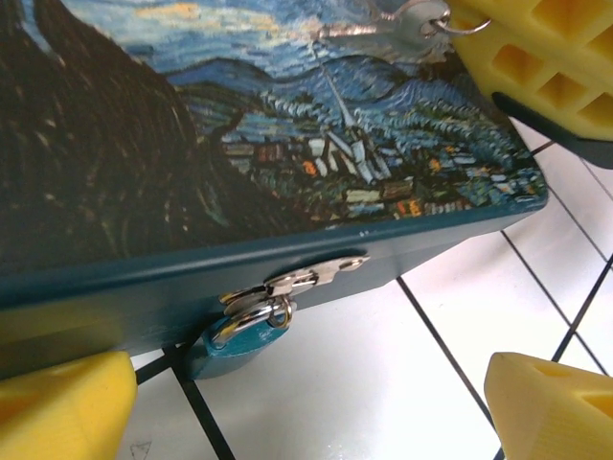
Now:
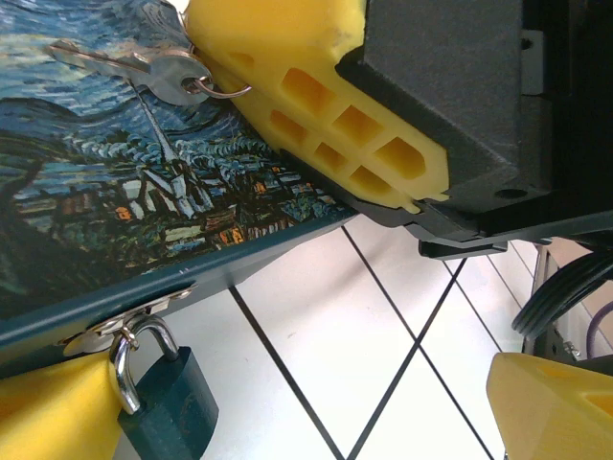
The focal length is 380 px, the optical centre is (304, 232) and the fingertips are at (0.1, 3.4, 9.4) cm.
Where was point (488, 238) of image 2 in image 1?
out of view
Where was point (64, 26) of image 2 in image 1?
[263, 4]
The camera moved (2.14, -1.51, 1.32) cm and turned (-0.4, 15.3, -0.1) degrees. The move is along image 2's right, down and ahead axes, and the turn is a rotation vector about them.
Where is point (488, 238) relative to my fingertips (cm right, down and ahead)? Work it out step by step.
In image 1: out of view, so can't triangulate
Depth by eye ≈ 9.3 cm
Right of the camera = (x − centre x) × depth ÷ focal length = (488 − 304) × 9.3 ÷ 380 = 4.5 cm
Down from the camera = (y − centre y) × depth ÷ focal length = (238 − 232) × 9.3 ÷ 380 = 0.1 cm
From the fingertips = (right, down, depth) − fingertips = (4.5, 0.1, 9.3) − (0.1, 3.4, 9.4) = (4.4, -3.3, -0.1) cm
Between the fingers? no
